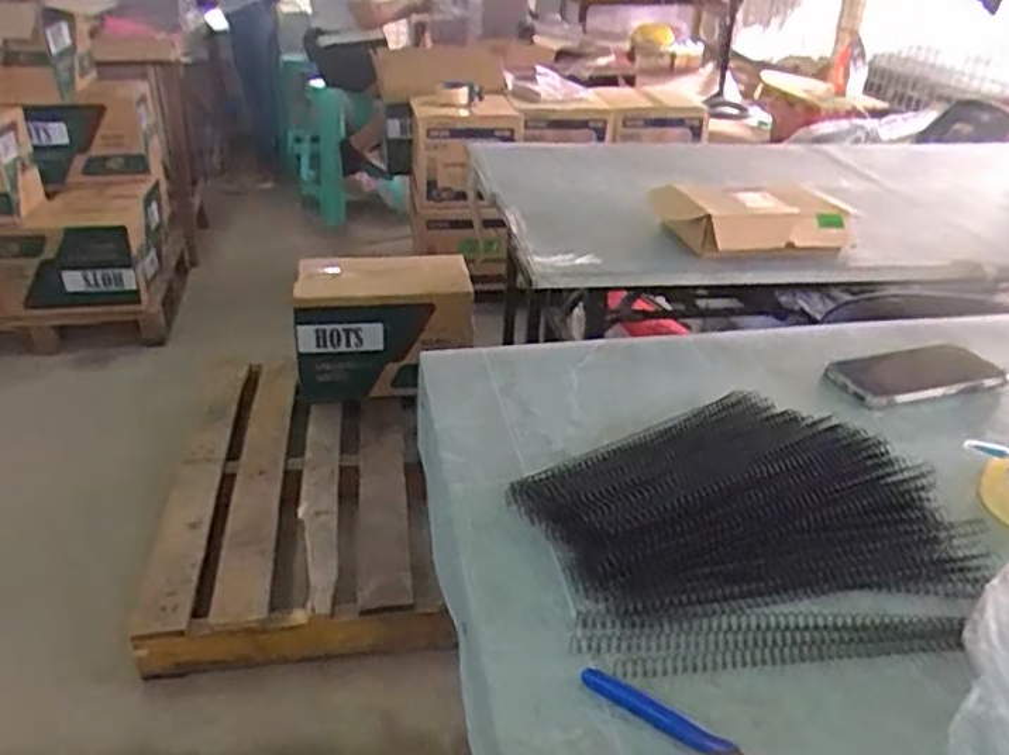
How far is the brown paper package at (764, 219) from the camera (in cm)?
148.1
